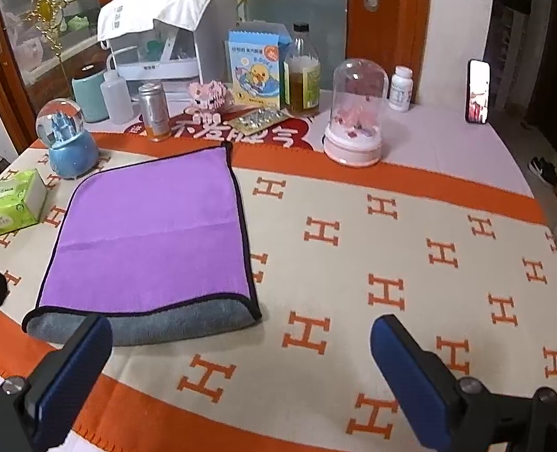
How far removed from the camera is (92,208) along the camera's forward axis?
0.456 meters

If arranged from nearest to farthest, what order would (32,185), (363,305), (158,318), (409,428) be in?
1. (409,428)
2. (158,318)
3. (363,305)
4. (32,185)

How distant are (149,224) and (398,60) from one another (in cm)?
66.4

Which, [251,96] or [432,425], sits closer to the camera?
[432,425]

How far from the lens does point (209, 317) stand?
32.2 cm

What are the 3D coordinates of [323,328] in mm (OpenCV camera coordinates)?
(51, 111, 337)

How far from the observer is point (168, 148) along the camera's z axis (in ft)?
1.892

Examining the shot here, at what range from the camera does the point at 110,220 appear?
17.30 inches

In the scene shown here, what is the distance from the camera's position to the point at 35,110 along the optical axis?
1.076m

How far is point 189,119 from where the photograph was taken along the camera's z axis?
2.162ft

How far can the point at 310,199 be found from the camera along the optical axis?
1.566ft

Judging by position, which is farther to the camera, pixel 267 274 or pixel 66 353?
pixel 267 274

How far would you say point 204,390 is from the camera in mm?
286

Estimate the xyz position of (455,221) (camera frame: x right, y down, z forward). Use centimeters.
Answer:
(27.7, -0.6, 44.8)

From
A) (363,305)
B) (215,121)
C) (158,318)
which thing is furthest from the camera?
(215,121)

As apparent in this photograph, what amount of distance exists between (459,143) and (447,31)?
10.77 inches

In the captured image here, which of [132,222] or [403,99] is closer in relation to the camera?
[132,222]

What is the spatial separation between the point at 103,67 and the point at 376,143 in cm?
63.5

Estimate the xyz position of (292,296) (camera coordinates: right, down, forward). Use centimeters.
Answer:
(1.7, 8.1, 36.4)

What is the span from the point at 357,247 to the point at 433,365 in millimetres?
336

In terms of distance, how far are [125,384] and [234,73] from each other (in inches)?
25.10

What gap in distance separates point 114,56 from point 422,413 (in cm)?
82.5

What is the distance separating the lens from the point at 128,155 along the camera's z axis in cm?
56.4
